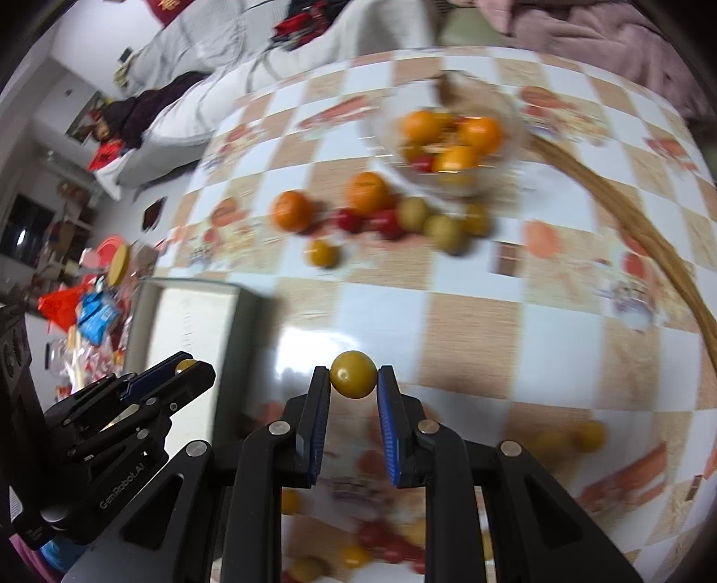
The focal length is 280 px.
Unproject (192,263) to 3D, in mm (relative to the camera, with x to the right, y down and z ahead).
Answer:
(-196, -52, 296)

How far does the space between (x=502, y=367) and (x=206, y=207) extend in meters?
0.373

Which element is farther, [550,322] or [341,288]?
[341,288]

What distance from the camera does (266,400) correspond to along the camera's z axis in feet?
0.686

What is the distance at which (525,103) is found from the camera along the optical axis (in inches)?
7.16

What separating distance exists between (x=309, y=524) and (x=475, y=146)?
0.320 m

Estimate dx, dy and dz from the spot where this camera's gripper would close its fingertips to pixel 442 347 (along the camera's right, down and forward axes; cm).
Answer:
(5.7, -1.0, 4.0)

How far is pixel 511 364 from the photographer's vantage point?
0.150 m

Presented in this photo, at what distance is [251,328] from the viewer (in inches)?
8.80

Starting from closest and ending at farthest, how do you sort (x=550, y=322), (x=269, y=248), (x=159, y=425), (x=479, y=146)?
(x=159, y=425) → (x=550, y=322) → (x=479, y=146) → (x=269, y=248)

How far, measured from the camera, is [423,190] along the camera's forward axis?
0.192 m

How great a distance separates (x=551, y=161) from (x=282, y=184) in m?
0.262

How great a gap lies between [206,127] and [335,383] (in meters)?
1.260

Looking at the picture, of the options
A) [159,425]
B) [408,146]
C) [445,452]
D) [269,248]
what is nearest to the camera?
[445,452]

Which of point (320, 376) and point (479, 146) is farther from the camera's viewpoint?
point (479, 146)

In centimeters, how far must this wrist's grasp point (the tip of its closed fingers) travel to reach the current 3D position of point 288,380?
9.4

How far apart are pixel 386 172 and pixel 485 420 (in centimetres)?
20.8

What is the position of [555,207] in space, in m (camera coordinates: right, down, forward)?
(0.155, -0.075, 0.157)

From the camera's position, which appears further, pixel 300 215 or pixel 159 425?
pixel 300 215

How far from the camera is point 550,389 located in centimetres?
13.5

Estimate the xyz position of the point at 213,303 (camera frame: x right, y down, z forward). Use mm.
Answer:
(-141, -3, 256)

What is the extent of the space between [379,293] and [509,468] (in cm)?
15.3

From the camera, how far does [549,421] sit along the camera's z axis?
0.426 ft

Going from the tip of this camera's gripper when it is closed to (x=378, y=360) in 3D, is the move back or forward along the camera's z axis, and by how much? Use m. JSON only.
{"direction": "forward", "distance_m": 0.054}

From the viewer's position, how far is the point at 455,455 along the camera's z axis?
61mm

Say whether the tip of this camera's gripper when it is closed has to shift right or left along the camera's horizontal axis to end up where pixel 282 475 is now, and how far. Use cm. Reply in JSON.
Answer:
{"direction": "left", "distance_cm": 2.0}

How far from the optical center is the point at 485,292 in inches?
6.59
